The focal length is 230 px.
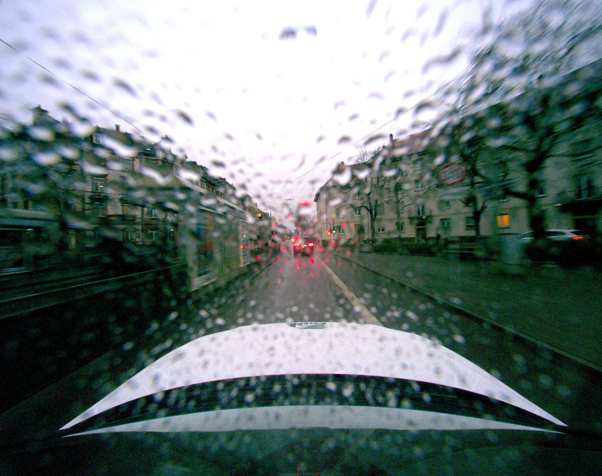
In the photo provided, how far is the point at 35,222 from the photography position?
359 inches

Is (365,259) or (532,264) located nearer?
(532,264)

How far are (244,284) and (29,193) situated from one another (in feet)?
131

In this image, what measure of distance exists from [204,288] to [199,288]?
0.53 ft

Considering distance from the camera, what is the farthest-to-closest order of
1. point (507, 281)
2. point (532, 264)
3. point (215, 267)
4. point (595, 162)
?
point (595, 162)
point (532, 264)
point (507, 281)
point (215, 267)

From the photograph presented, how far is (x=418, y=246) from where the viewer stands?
14.9 metres

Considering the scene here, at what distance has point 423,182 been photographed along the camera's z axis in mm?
5870

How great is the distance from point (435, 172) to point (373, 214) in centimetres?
3280

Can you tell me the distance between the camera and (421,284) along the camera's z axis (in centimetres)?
646

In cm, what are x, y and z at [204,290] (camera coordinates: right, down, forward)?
(-248, 131, 557)

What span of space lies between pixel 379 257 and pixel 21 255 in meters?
17.8

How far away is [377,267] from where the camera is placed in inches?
416

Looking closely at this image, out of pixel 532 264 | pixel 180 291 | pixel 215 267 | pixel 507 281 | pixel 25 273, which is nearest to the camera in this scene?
pixel 180 291

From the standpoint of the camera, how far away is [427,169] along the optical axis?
19.0 ft

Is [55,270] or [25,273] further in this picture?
[55,270]

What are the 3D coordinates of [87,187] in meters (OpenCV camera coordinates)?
(-31.28, -6.99, 32.42)

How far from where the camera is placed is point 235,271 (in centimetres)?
811

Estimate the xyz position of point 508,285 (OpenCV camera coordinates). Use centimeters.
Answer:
(523, 124, 580)

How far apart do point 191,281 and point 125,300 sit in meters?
1.74

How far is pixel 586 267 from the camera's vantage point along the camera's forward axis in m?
7.66

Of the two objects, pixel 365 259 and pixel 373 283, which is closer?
pixel 373 283

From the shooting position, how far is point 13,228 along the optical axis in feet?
31.0

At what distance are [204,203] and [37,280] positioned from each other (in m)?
9.15
